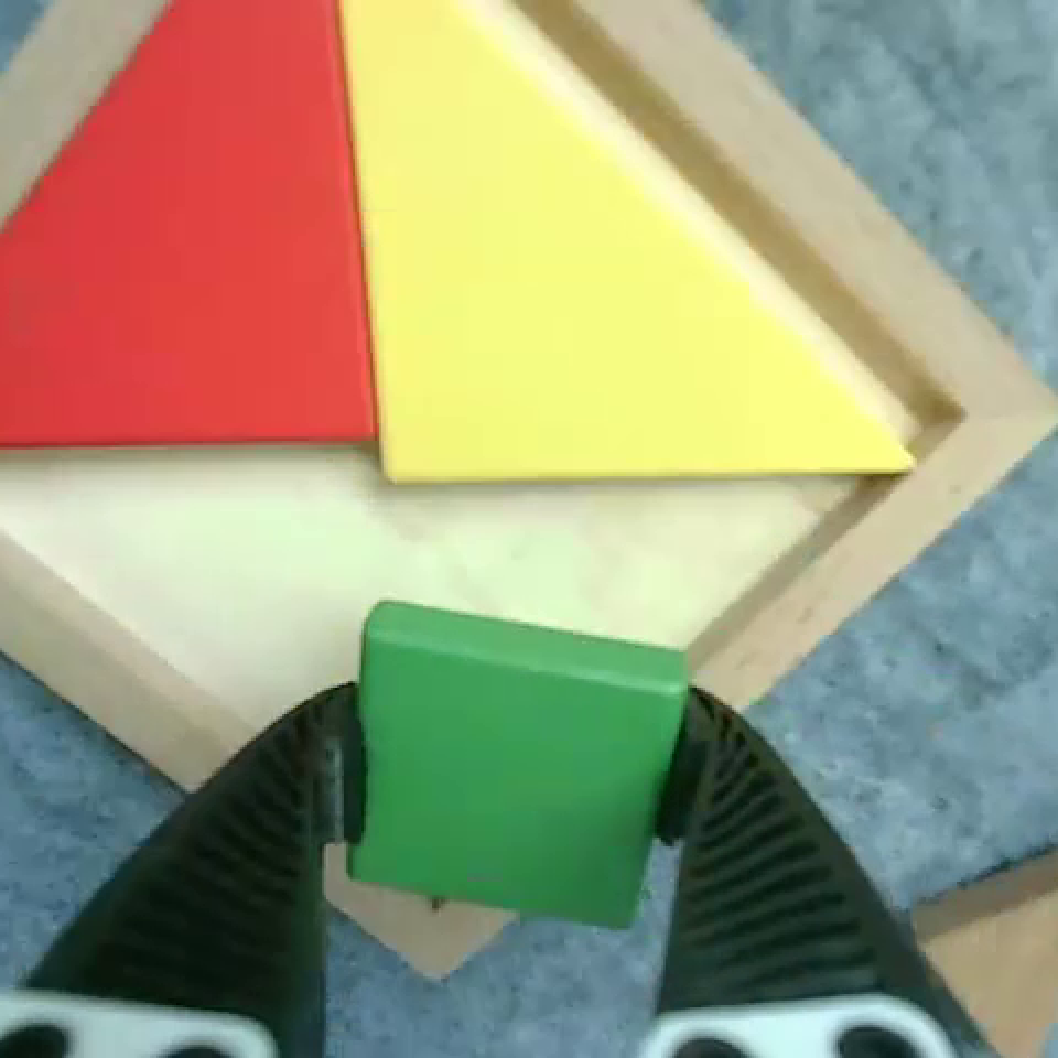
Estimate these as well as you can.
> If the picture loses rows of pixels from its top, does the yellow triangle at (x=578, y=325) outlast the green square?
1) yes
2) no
2
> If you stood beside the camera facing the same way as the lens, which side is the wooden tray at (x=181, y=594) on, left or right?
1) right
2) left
2
